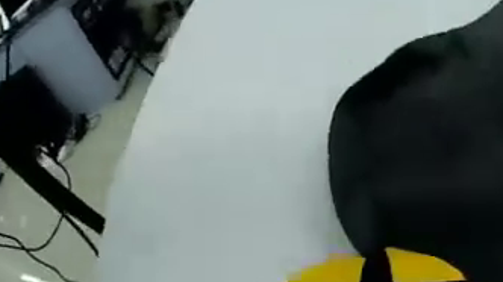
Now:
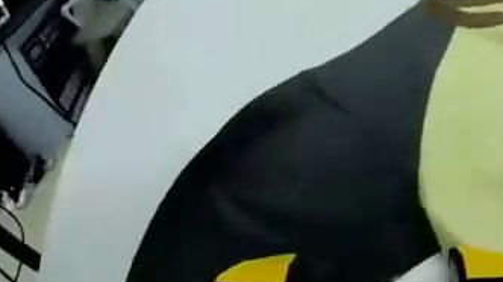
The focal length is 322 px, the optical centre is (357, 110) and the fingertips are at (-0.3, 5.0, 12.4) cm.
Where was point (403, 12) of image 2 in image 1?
[494, 7]
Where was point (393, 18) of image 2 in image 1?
[479, 11]
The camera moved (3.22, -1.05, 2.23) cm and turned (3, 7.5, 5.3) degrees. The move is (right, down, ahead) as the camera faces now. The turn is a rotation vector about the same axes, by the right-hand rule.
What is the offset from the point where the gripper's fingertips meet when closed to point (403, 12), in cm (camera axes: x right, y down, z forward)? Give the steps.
Match in image 1: (494, 7)
Lens distortion: too large to triangulate
Depth by eye ≈ 28.2 cm
Right of the camera ≈ 4.2 cm
Down from the camera ≈ -8.9 cm
Offset = (right, down, depth) - fingertips = (4.2, -8.9, 28.2) - (-0.3, 5.0, 12.4) = (4.5, -13.9, 15.8) cm
Between the fingers? no
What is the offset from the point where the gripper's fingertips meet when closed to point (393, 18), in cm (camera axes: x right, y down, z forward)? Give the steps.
Match in image 1: (479, 11)
Lens distortion: too large to triangulate
Depth by eye ≈ 28.8 cm
Right of the camera ≈ 3.3 cm
Down from the camera ≈ -8.5 cm
Offset = (right, down, depth) - fingertips = (3.3, -8.5, 28.8) - (-0.3, 5.0, 12.4) = (3.6, -13.5, 16.4) cm
Between the fingers? no
